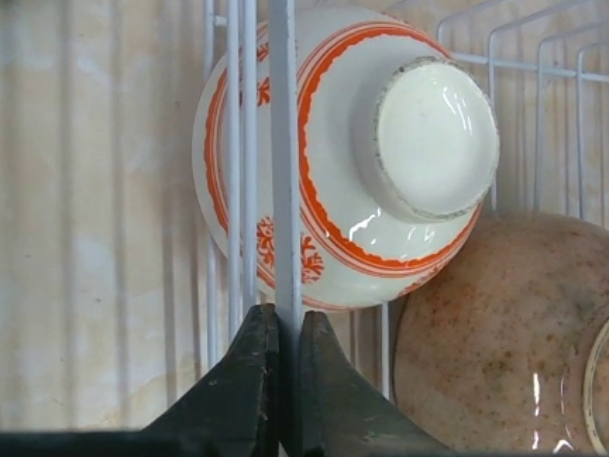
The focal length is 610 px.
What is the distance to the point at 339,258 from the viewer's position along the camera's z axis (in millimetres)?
191

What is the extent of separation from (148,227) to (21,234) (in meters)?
0.045

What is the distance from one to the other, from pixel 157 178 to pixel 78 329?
0.063 m

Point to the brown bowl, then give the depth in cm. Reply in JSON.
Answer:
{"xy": [527, 333], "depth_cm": 21.5}

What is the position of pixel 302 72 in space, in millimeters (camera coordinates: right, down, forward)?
(-1, -46, 183)

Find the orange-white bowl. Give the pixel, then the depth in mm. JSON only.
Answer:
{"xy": [346, 157], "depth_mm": 180}

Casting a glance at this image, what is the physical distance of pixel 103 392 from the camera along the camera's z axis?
221 millimetres

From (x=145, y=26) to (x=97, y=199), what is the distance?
6.9 centimetres

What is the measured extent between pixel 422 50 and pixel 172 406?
150mm

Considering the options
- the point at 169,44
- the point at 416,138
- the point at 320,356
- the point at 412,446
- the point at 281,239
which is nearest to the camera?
the point at 412,446

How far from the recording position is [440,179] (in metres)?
0.185

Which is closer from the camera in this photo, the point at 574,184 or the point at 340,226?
the point at 340,226

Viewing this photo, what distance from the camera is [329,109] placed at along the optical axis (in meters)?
0.181

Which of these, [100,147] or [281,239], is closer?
[281,239]

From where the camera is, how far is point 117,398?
0.223m

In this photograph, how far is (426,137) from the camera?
0.596ft

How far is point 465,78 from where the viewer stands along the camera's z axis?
7.41 inches

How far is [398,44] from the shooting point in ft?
0.638

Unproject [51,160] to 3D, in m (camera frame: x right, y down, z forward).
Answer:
(-0.090, -0.024, 0.215)
